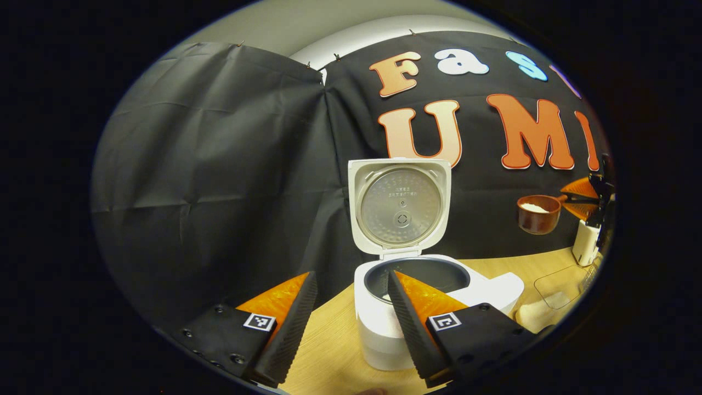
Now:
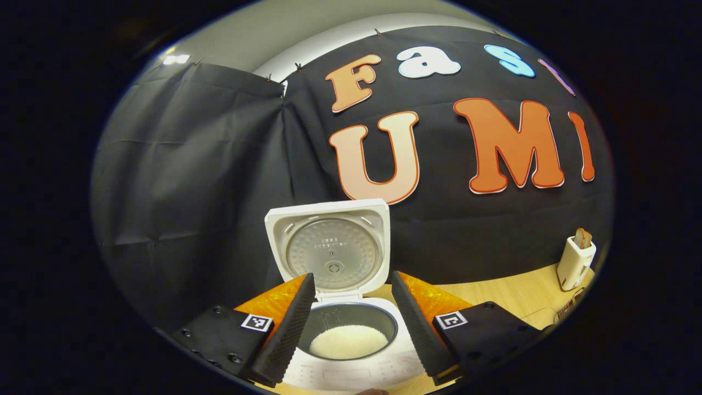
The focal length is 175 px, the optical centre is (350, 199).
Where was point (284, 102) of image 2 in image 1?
[325, 87]
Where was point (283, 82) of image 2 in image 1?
[321, 70]
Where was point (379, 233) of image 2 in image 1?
[442, 188]
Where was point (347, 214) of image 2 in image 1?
[420, 166]
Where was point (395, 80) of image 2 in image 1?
[436, 75]
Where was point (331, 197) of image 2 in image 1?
hidden
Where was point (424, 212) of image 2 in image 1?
[465, 183]
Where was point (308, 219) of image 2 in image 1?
[387, 168]
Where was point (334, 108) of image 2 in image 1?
[382, 93]
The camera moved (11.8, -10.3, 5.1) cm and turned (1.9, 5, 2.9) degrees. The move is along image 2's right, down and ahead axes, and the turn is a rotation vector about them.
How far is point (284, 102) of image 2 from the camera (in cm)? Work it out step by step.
Same point in image 1: (325, 87)
Lens distortion: too large to triangulate
Depth by eye ≈ 83.3 cm
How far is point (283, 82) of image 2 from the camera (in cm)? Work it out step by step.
Same point in image 1: (321, 70)
Lens distortion: too large to triangulate
Depth by eye ≈ 87.0 cm
